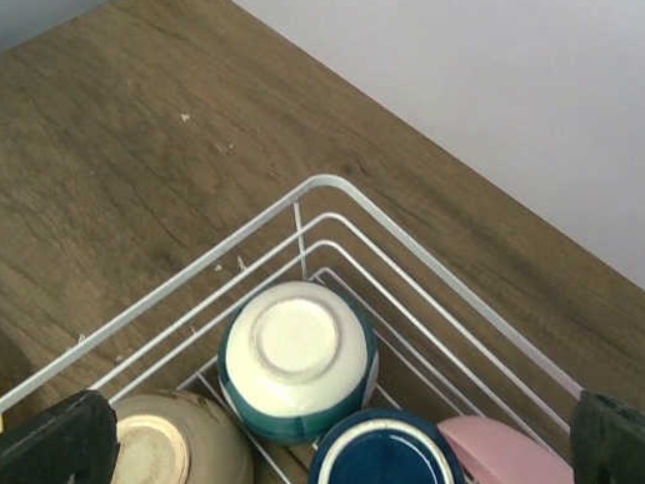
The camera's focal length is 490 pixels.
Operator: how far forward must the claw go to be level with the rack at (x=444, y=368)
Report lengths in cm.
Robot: The remaining forward travel before the fingers are even with the rack at (x=444, y=368) is 24.2 cm.
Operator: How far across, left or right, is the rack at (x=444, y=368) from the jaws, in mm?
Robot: The lateral shift required before the jaws line up with the rack at (x=444, y=368) is 83 mm right.
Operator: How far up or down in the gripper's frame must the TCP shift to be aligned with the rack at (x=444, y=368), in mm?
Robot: The TCP, moving up or down in the end effector's frame to center on the rack at (x=444, y=368), needs to go 183 mm down.
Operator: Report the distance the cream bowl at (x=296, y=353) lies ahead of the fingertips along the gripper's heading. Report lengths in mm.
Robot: The forward distance from the fingertips along the tool axis to the cream bowl at (x=296, y=353) is 178 mm.
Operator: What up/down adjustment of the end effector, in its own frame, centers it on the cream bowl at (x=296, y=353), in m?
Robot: The TCP, moving up or down in the gripper's frame to center on the cream bowl at (x=296, y=353), needs to go 0.120 m down.
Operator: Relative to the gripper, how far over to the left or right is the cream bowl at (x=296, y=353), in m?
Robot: In the left-right direction, the cream bowl at (x=296, y=353) is displaced from the claw by 0.028 m left.
